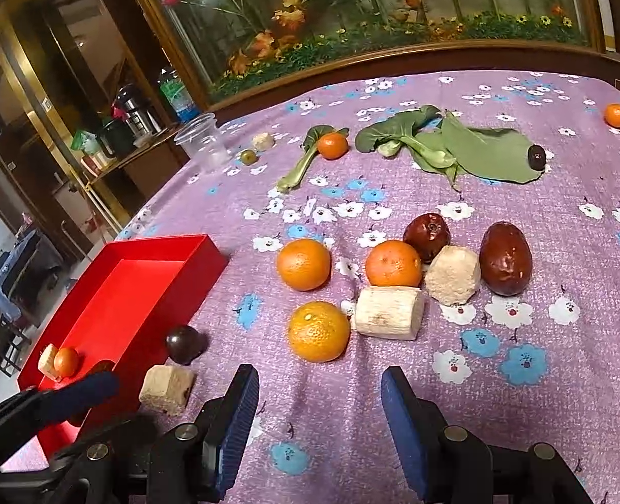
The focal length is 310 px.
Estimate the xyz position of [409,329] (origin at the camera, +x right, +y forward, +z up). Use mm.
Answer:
(48, 141, -36)

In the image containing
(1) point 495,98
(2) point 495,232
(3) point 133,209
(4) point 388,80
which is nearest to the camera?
(2) point 495,232

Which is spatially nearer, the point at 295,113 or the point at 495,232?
the point at 495,232

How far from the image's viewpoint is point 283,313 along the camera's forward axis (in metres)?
0.201

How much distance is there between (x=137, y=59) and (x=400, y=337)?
176.1 cm

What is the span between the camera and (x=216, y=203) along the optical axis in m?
0.379

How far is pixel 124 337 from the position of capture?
0.826 ft

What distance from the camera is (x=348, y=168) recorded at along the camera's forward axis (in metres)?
0.314

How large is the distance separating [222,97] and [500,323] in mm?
1534

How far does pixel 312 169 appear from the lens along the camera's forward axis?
343 millimetres

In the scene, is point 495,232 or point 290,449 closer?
point 290,449

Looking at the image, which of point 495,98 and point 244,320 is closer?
point 244,320

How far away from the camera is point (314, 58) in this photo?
113.2cm

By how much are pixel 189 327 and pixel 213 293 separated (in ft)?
0.164

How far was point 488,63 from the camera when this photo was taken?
880mm

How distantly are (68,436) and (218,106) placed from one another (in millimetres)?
1452

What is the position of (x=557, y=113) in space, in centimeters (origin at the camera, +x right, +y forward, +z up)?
(31.9, 28.4, 19.8)

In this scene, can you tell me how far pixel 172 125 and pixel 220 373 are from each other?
1620mm

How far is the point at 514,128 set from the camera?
0.281 meters

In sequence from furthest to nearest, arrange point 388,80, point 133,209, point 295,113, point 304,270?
1. point 133,209
2. point 295,113
3. point 388,80
4. point 304,270

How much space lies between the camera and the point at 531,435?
0.094 m

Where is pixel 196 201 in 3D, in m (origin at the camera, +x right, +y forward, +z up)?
(-0.158, 0.415, 0.074)

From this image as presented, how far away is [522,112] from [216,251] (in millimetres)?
402
